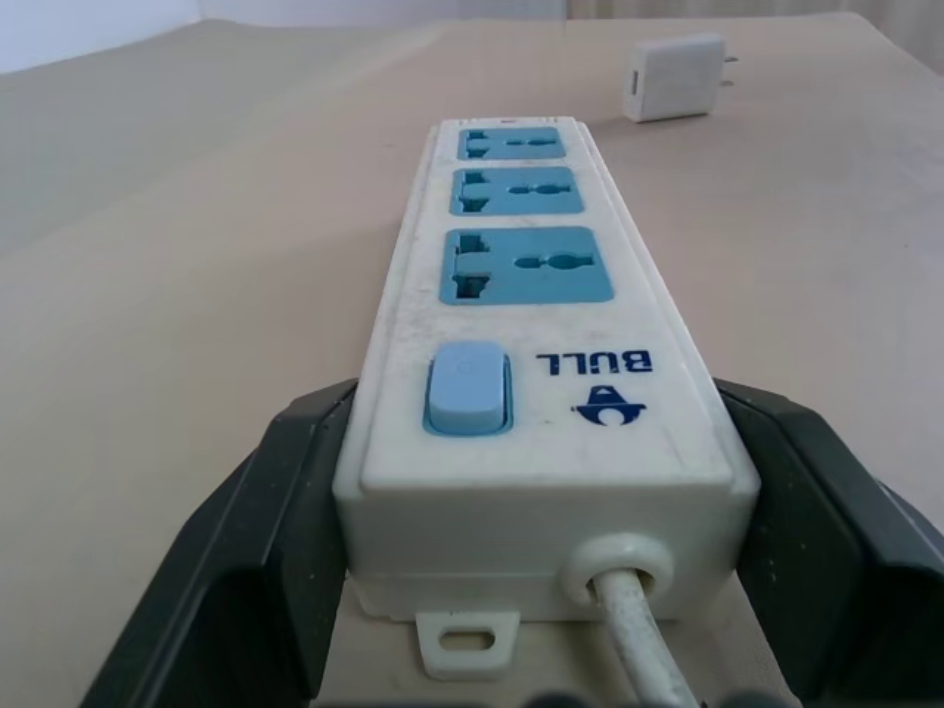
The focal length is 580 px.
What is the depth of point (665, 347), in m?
0.094
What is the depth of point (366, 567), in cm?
8.3
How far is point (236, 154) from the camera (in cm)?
31.0
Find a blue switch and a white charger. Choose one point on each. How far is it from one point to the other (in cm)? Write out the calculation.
Blue switch: pixel (469, 387), depth: about 8.3 cm
White charger: pixel (673, 77), depth: about 28.8 cm
Gap across the image: about 17.6 cm
Depth gap = 28.8 - 8.3 = 20.5 cm
Distance = sqrt(gap across the image^2 + depth gap^2) = sqrt(17.6^2 + 20.5^2) = 27.0 cm
